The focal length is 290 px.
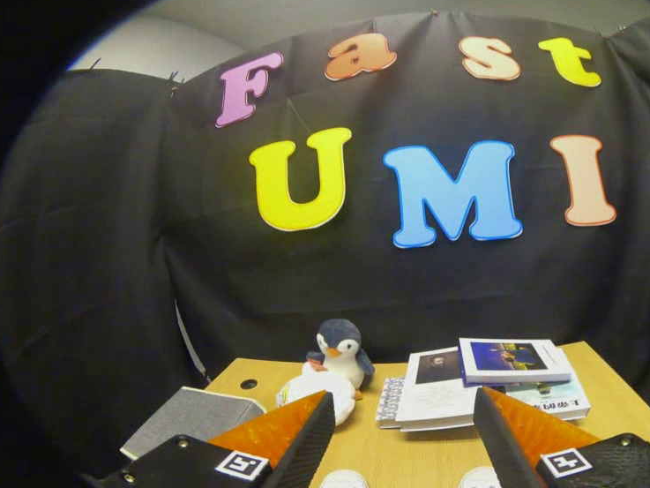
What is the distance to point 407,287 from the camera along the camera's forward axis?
73.4 cm

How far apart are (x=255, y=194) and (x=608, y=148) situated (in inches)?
41.20

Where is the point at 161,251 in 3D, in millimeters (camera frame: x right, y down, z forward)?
(-693, 9, 1073)

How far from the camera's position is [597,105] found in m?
0.453

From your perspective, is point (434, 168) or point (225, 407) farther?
point (434, 168)

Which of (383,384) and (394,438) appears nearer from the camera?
(394,438)

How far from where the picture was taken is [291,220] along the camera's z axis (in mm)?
837

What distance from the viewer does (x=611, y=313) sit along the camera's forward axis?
49.7cm

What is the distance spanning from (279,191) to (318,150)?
17.7 centimetres

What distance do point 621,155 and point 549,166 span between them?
0.264m

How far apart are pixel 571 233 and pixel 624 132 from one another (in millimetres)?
434

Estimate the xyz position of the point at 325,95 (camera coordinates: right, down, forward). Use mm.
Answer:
(-33, -505, 762)

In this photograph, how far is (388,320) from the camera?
0.767 m

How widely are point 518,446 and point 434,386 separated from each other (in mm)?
472

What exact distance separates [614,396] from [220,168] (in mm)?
1301

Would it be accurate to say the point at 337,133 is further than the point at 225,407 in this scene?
Yes

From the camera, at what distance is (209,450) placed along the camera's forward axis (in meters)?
0.071

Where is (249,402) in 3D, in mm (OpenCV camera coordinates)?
(-154, 300, 422)

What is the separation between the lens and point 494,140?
60.4 cm

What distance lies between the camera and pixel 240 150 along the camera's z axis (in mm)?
888

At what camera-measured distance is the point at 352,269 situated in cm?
78.7
